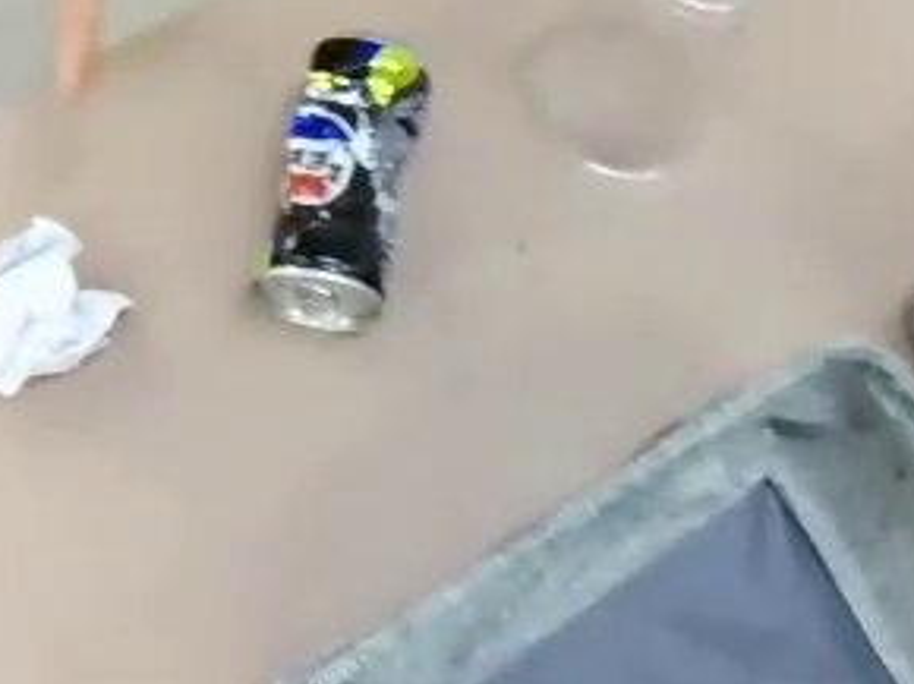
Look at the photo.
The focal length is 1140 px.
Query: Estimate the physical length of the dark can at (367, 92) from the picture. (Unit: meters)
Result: 0.115 m
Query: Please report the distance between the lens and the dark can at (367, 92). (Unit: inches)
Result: 16.8 in
